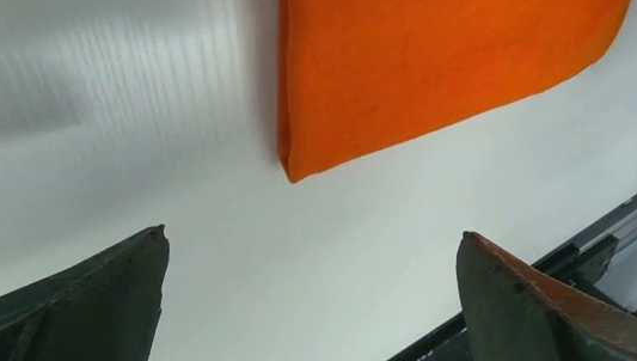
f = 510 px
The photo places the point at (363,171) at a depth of 262 mm.
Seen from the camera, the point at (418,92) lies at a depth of 236 mm.
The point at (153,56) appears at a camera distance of 170 mm.
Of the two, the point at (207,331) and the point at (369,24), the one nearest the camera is the point at (369,24).
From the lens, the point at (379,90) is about 221 mm away.
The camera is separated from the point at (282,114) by 208 mm.
